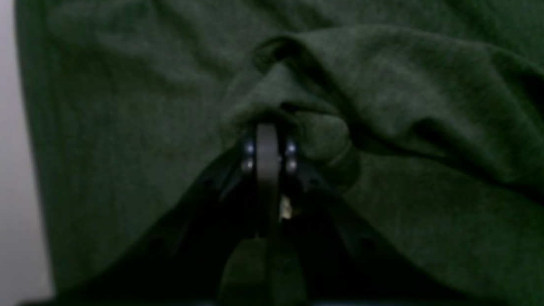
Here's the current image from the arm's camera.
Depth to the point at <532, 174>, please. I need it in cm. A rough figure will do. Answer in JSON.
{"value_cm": 11}

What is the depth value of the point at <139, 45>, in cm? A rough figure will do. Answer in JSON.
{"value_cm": 13}

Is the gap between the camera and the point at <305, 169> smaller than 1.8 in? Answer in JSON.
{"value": false}

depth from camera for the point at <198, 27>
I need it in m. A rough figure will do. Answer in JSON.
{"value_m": 0.13}

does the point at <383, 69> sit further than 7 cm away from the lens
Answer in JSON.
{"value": true}

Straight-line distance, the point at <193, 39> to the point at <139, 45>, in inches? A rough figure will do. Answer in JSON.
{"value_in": 1}

